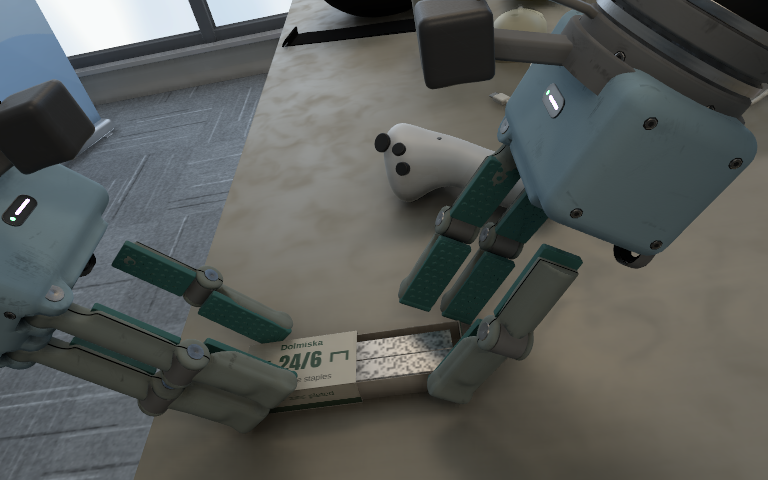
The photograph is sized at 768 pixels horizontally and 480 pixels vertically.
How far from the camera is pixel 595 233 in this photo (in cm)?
19.5

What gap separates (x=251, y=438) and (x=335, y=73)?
44.9 centimetres

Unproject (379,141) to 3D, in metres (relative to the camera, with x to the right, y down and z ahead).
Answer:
(-0.003, -0.069, 0.398)

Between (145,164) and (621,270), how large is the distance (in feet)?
7.19

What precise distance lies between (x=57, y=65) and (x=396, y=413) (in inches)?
99.76

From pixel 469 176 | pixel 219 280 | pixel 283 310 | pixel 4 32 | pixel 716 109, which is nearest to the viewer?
pixel 716 109

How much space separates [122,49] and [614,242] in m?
2.92

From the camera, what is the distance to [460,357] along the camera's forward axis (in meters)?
0.25

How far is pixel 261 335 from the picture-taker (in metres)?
0.31

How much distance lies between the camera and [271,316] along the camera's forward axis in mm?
308

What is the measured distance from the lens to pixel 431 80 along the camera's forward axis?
0.19 metres

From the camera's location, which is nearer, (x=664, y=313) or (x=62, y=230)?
(x=62, y=230)

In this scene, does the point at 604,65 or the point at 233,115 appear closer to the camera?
the point at 604,65

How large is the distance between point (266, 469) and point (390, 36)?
553mm

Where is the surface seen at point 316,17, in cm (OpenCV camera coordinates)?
(-9.5, -31.4, 80.1)

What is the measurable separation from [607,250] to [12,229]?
1.013 ft

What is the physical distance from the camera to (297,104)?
58.9cm

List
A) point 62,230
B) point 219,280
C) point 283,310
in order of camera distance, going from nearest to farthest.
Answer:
point 62,230, point 219,280, point 283,310

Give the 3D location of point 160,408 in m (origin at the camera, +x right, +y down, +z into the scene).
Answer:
(-0.103, 0.077, 0.260)

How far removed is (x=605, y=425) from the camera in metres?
0.26

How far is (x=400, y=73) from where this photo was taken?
23.68 inches

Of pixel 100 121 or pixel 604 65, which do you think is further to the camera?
pixel 100 121

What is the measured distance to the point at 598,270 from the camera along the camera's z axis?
0.33m
